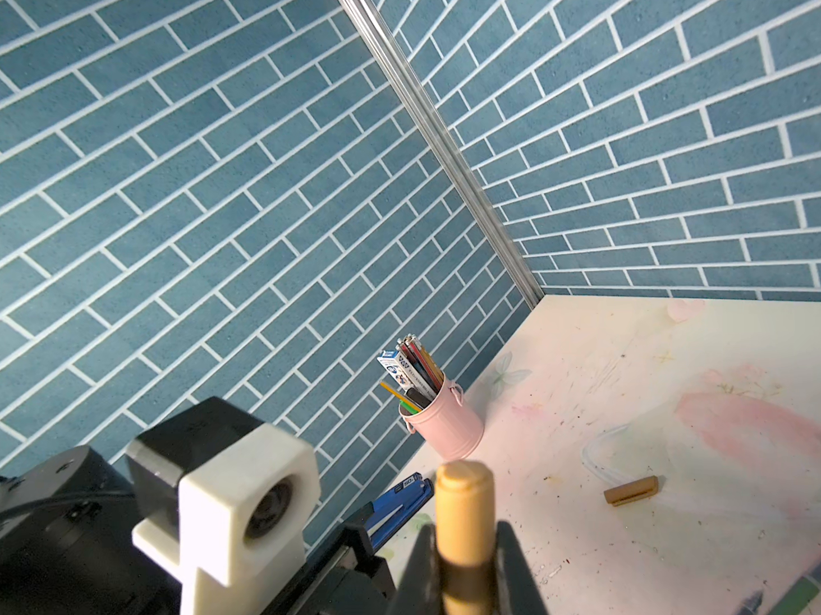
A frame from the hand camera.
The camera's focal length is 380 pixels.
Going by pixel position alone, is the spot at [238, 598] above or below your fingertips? Below
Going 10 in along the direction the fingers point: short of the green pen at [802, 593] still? No
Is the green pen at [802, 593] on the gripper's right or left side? Right
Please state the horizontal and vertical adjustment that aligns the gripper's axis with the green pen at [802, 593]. 10.1 in to the right, 8.2 in down
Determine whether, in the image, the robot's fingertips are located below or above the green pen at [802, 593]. Above
